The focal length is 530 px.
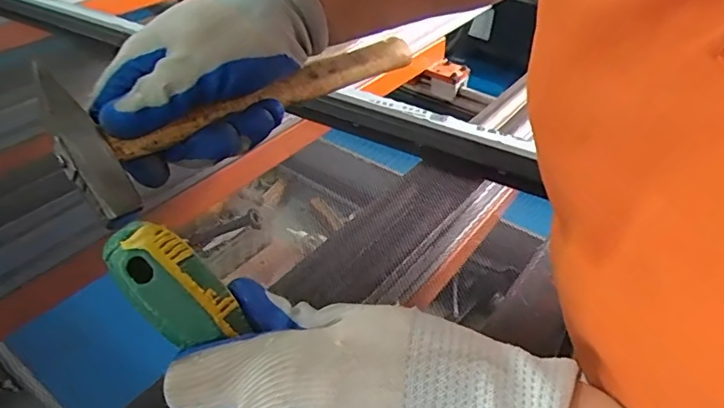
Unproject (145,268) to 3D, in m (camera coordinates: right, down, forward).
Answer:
(-0.083, 0.025, 0.204)

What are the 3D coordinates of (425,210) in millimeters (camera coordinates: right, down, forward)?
(53, 5, 440)

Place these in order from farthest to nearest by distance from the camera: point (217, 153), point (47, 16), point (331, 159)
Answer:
1. point (331, 159)
2. point (47, 16)
3. point (217, 153)

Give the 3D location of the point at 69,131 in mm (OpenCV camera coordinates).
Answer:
(-145, -36, 263)

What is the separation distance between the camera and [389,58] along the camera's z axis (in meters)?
0.400

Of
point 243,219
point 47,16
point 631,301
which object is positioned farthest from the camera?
point 243,219

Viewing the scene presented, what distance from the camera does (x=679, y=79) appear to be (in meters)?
0.164

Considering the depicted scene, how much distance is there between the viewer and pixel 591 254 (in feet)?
0.715

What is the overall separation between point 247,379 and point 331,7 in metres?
0.216

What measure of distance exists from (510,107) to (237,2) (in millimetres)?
356

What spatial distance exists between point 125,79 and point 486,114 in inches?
14.94

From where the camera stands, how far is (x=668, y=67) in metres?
0.167

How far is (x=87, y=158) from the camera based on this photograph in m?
0.261

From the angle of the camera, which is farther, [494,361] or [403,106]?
[403,106]

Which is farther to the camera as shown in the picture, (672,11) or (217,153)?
(217,153)

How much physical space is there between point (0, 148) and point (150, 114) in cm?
40.3

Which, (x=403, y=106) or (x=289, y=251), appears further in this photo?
(x=289, y=251)

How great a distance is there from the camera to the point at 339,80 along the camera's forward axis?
37.0 cm

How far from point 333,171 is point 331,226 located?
0.129 meters

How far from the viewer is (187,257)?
0.213 metres

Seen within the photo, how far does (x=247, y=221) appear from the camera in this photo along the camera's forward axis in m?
0.938

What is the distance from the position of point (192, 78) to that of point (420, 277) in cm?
26.1

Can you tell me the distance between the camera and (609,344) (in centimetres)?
19.9
